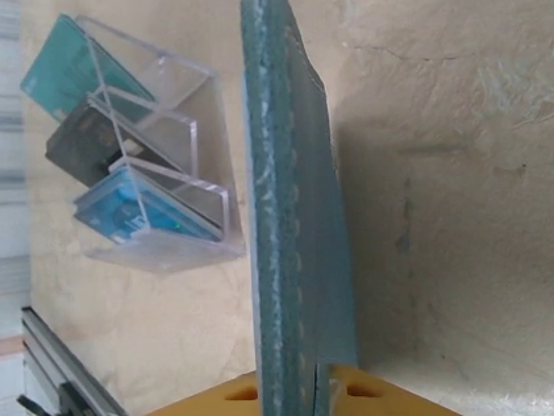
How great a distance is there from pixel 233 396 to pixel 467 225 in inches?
3.96

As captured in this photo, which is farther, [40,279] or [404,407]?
[40,279]

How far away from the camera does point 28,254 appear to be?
2.345 feet

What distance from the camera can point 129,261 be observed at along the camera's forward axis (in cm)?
37.2

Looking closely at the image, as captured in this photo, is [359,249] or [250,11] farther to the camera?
[359,249]

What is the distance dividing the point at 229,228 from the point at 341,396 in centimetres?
18.1

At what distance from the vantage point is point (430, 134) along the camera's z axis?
16.1cm

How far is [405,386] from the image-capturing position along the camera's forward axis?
17.7 cm

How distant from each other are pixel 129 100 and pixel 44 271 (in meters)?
0.431

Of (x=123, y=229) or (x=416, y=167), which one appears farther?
(x=123, y=229)

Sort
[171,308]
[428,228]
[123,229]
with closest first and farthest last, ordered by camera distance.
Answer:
[428,228]
[123,229]
[171,308]

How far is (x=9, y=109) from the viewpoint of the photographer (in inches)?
26.70

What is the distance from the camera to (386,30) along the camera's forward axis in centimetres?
17.3

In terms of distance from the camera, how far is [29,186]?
24.66 inches

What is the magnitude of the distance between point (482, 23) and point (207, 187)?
0.147 metres

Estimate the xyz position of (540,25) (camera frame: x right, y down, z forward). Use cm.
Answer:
(6.9, -4.8, 13.1)

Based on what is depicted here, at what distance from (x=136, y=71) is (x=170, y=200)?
6.4cm

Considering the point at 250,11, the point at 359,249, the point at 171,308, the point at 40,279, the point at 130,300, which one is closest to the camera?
the point at 250,11

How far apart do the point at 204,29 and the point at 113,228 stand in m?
0.117

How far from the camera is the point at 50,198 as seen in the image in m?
0.549

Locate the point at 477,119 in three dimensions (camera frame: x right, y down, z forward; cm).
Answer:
(5.8, -2.6, 14.8)

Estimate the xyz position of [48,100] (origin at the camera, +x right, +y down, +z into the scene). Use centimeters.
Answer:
(-12.6, -5.9, 29.1)

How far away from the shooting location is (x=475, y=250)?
152mm
